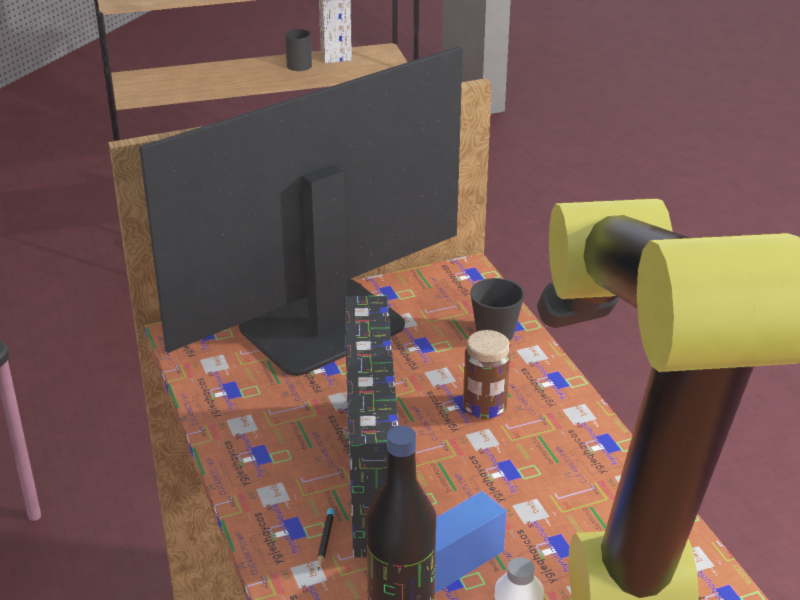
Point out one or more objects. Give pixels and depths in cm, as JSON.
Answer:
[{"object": "bottle", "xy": [401, 528], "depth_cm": 136.0}, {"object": "box", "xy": [368, 404], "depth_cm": 155.0}]

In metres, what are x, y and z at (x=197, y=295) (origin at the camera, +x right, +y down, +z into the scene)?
(-0.284, -0.006, 1.808)

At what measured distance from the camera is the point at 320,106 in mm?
1786

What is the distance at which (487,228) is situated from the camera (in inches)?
151.47

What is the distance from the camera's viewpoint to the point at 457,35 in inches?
177.48

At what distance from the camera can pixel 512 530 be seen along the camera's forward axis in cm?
163.6

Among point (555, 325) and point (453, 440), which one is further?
point (453, 440)

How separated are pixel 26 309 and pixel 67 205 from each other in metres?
0.556

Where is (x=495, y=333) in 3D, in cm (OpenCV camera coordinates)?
(13.3, 4.7, 178.8)

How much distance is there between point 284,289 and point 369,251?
155 millimetres

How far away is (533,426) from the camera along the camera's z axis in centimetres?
180.4

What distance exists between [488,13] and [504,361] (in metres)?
2.691

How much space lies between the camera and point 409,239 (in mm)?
2021

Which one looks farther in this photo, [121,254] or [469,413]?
[121,254]

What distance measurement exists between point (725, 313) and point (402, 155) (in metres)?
0.974

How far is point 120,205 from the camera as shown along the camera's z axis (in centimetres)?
189.5

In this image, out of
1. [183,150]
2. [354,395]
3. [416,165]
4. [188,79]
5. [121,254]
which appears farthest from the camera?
[121,254]

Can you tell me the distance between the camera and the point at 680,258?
102.6 centimetres
